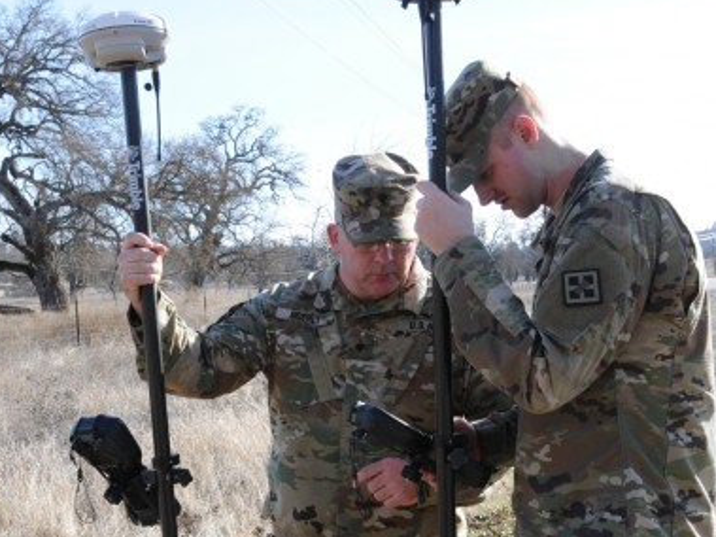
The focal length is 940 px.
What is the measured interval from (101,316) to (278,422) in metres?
22.7

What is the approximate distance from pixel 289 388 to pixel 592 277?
4.49 ft

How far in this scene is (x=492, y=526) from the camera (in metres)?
6.88

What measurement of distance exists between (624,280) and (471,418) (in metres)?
1.18

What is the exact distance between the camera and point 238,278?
40032mm

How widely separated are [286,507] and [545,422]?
117 centimetres

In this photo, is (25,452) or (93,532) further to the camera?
(25,452)

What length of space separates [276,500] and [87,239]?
1231 inches

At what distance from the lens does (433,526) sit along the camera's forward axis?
9.80 ft

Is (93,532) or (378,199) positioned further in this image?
(93,532)

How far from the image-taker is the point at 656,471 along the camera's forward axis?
6.81ft

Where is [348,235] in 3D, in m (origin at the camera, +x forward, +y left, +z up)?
(3.00, 0.03, 0.10)

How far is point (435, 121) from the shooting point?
238 cm

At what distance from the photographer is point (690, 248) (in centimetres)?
210

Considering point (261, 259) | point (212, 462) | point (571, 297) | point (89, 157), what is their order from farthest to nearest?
1. point (261, 259)
2. point (89, 157)
3. point (212, 462)
4. point (571, 297)

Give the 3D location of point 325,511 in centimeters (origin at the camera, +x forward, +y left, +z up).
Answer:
(299, 10, -78)

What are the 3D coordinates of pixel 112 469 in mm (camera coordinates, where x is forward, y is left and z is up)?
(2753, 738, -604)

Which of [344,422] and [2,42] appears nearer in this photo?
[344,422]

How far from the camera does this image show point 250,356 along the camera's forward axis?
10.2ft

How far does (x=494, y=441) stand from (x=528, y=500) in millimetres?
479

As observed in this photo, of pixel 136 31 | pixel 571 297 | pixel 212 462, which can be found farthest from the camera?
pixel 212 462

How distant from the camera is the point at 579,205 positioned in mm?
2107

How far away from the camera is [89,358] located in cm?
1800
